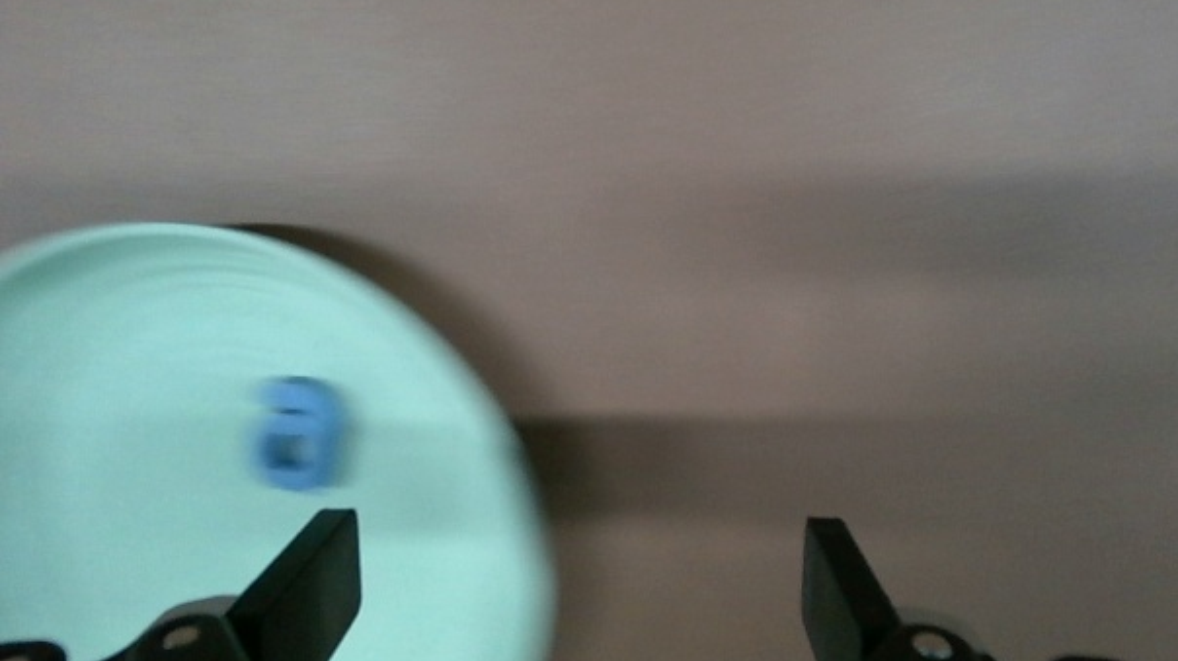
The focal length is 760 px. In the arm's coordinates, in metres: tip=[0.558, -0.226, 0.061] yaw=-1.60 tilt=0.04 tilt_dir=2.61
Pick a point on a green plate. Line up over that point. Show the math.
Green plate: pixel (145, 332)
Where the gripper would land: (600, 444)
Offset right in the image ≈ -0.136 m
Offset up in the image ≈ 0.037 m
Image right, in the arm's axes = (cos(yaw), sin(yaw)) = (cos(-1.60), sin(-1.60)) = (-0.029, -1.000)
Image up, in the arm's axes = (-sin(yaw), cos(yaw)) = (1.000, -0.029)
Move = offset right · image right + offset up · image up = -0.136 · (-0.029, -1.000) + 0.037 · (1.000, -0.029) = (0.041, 0.135) m
New position = tip + move = (0.558, -0.226) + (0.041, 0.135) = (0.599, -0.091) m
Distance to move = √(0.041² + 0.135²) = 0.141 m
Already lined up (within 0.02 m)? 0.141 ≥ 0.02, so no
